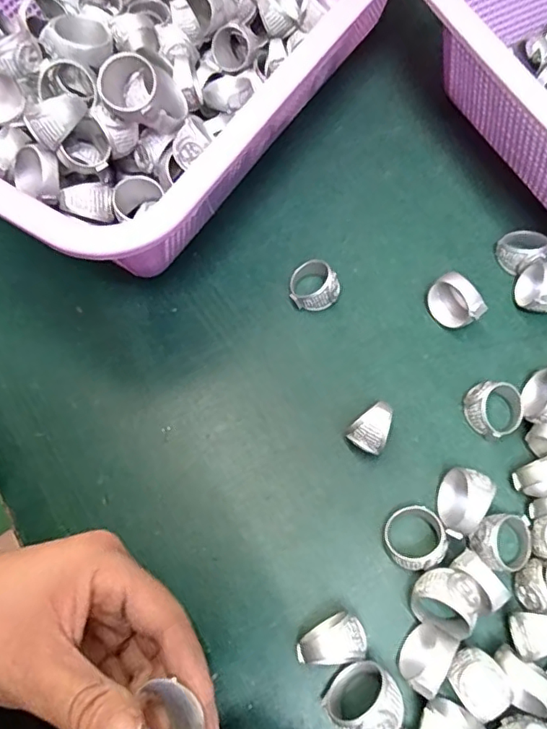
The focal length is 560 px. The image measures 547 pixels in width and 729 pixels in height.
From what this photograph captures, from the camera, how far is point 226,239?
1.031 feet

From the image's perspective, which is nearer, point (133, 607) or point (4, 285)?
point (133, 607)

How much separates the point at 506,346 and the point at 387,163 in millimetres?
131

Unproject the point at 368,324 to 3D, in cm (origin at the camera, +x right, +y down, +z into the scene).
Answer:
(5.0, -2.1, 29.4)

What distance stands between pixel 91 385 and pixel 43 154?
112 mm

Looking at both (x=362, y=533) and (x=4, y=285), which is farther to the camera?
(x=4, y=285)

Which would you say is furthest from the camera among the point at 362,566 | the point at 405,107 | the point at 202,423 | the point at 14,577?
the point at 405,107

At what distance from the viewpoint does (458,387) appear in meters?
0.282

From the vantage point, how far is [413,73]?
0.362 m

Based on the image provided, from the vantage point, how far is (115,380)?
285 mm

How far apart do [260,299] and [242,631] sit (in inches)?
6.36

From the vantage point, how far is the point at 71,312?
0.984 ft

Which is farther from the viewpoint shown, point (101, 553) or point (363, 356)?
point (363, 356)

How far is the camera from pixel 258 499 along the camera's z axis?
0.855 feet

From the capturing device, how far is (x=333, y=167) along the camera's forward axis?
1.087ft

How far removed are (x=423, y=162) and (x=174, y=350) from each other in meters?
0.186

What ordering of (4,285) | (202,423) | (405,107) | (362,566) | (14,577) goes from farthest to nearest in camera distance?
(405,107) > (4,285) > (202,423) > (362,566) > (14,577)

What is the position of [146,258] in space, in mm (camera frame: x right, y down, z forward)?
(-62, -51, 272)

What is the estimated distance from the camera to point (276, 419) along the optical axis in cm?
27.6

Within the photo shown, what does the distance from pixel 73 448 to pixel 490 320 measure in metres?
0.221

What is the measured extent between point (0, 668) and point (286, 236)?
0.237m

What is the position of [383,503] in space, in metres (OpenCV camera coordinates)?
(0.051, 0.064, 0.258)

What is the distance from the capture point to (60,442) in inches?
10.80
